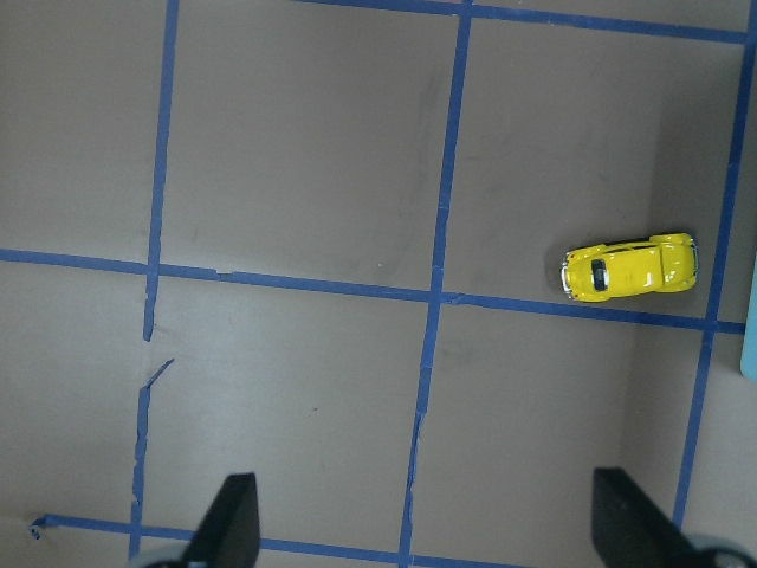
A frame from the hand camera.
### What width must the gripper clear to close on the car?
0.043 m

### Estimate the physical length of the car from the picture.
0.110 m

